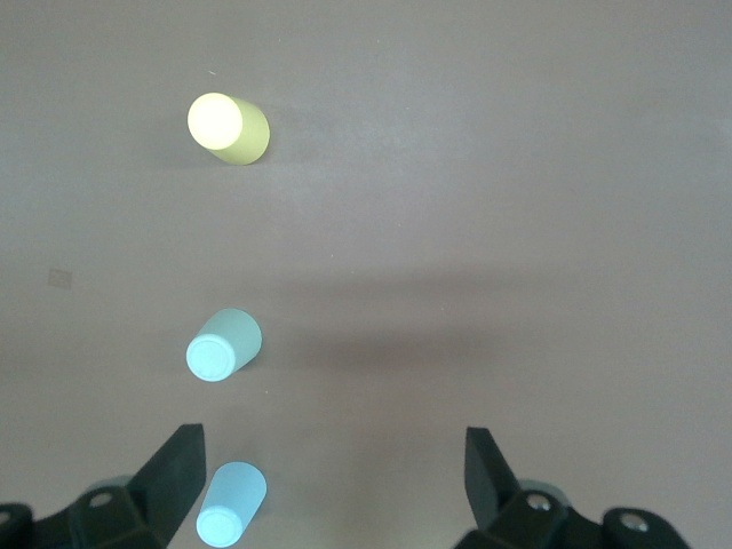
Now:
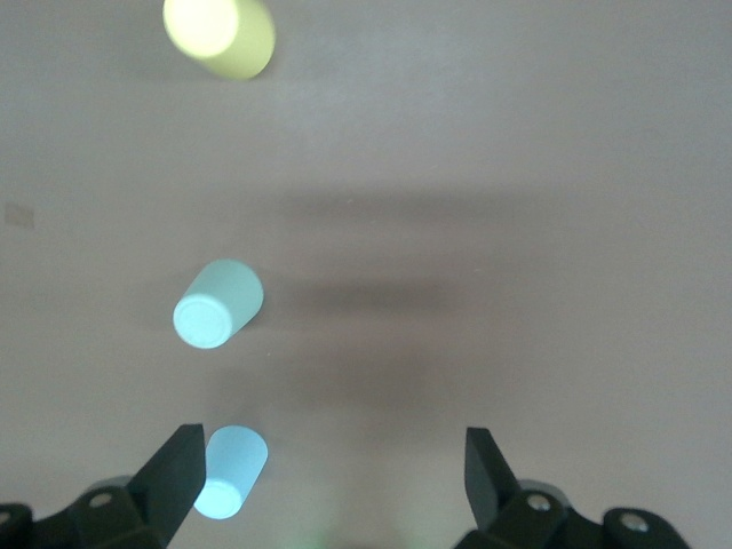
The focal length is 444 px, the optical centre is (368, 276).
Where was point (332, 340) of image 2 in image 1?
[322, 377]
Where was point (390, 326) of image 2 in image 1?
[372, 362]
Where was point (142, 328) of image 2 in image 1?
[157, 372]
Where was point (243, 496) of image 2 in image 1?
[242, 526]
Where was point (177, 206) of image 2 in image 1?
[191, 265]
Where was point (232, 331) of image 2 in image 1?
[236, 366]
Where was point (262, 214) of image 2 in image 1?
[261, 269]
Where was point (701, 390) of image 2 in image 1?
[652, 411]
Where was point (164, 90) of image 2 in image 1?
[183, 175]
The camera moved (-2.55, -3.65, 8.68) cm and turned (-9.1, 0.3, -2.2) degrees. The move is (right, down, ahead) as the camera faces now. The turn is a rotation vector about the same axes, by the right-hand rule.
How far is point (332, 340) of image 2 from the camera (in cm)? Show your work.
Match in image 1: (322, 377)
Lens distortion: small
Corrected for the turn = (322, 377) rotated by (9.1, -0.3, 2.2) degrees = (318, 303)
Shift in y = 303 - 340 = -37 px
Pixels from centre = 303 - 276 = 27 px
Depth = (focal length · move down - pixels from centre · move ahead) / shift = (444 · (-3.65) - 27 · 8.68) / (-37) = (-1620.6 - 234.36) / (-37) = -1854.96 / (-37) = 50.1 cm
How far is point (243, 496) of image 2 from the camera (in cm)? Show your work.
Match in image 1: (242, 526)
Lens distortion: small
Corrected for the turn = (242, 526) rotated by (9.1, -0.3, 2.2) degrees = (241, 436)
Shift in y = 436 - 496 = -60 px
Pixels from centre = 436 - 276 = 160 px
Depth = (focal length · move down - pixels from centre · move ahead) / shift = (444 · (-3.65) - 160 · 8.68) / (-60) = (-1620.6 - 1388.8) / (-60) = -3009.4 / (-60) = 50.2 cm
